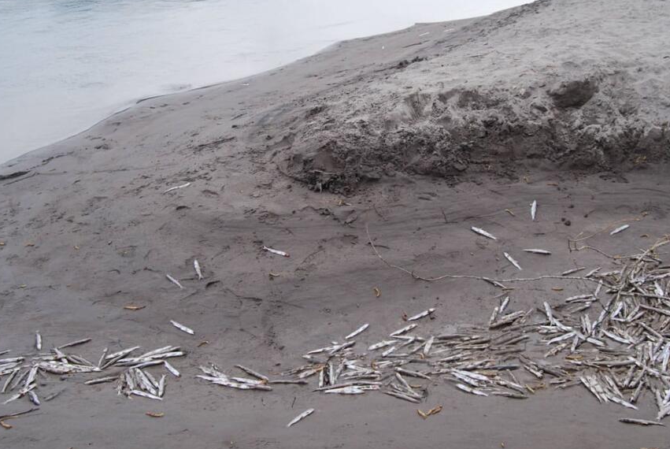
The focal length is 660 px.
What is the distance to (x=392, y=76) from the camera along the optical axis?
20.5 feet

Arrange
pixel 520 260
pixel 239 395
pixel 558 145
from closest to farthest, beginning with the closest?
1. pixel 239 395
2. pixel 520 260
3. pixel 558 145

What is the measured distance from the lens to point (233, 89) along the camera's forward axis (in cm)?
813

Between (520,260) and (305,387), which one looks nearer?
(305,387)

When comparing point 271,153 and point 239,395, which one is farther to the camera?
point 271,153

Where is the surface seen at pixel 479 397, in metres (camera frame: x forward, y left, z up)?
(3.15, -0.69, -0.82)

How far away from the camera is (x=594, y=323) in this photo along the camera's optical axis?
3587 mm

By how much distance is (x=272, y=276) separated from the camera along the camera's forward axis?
4.29 metres

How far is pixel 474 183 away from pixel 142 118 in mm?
4258

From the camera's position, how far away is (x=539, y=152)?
16.2ft

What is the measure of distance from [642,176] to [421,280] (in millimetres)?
1930

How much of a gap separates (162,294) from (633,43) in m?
4.45

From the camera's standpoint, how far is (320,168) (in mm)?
5004

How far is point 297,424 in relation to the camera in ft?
10.2

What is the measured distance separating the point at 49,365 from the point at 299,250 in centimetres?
161

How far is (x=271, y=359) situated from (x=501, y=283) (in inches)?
57.1

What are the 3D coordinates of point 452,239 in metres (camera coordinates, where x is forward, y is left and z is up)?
(4.43, -0.79, -0.10)

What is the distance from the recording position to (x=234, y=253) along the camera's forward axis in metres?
4.53

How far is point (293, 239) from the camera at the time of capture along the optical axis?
180 inches

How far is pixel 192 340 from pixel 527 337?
1.89 m

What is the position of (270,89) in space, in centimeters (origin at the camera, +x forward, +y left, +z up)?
(784, 76, 160)

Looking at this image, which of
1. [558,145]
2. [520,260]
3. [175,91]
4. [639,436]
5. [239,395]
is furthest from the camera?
[175,91]

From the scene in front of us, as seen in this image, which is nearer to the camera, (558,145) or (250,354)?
(250,354)
